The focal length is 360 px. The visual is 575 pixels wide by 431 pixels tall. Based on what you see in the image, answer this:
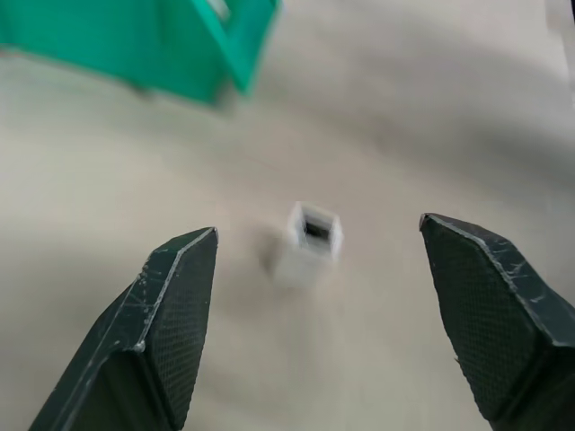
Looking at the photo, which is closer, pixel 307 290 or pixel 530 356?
pixel 530 356

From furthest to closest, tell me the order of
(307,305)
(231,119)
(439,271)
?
(231,119)
(307,305)
(439,271)

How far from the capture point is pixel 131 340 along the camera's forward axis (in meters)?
0.057

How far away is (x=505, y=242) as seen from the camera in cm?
7.5

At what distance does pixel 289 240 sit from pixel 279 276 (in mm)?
15

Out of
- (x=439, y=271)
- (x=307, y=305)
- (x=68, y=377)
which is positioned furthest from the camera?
(x=307, y=305)

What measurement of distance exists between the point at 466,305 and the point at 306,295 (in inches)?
2.80

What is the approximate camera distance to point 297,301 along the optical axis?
137 millimetres

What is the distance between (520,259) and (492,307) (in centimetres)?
1.2

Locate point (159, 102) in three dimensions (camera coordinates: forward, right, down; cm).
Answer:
(19.5, -7.1, -6.3)

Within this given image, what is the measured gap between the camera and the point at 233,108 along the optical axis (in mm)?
204

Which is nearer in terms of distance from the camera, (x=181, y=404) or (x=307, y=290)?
(x=181, y=404)

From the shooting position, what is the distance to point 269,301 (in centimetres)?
13.4

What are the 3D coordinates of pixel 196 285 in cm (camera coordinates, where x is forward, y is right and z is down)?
(7.9, -2.0, 1.5)

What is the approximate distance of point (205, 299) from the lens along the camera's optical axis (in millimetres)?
85

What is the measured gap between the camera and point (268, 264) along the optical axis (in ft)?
0.476

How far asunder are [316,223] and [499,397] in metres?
0.093

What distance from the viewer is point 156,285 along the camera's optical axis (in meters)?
0.066

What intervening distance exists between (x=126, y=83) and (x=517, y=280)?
210 millimetres

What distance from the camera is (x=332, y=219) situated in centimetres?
15.3

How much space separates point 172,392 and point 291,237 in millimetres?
87

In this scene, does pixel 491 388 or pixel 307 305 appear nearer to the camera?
pixel 491 388

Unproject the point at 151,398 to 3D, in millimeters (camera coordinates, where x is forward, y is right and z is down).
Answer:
(61, -24, 32)
